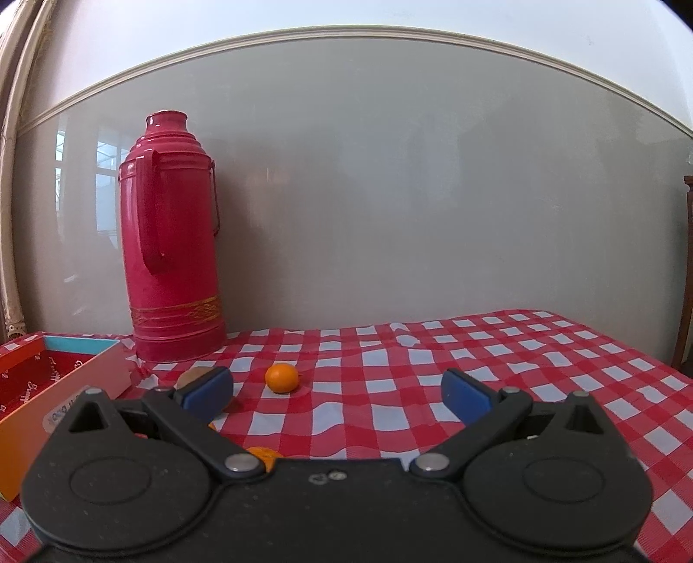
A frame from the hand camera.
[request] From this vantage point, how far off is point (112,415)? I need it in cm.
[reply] About 6.5 cm.
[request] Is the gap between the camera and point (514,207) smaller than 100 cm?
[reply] yep
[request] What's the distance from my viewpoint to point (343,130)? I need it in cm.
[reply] I'd say 51.1 cm.
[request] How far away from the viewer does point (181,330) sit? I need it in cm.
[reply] Roughly 41.5 cm from the viewpoint.
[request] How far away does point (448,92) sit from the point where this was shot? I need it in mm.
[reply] Approximately 495 mm.
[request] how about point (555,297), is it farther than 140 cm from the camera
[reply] nope
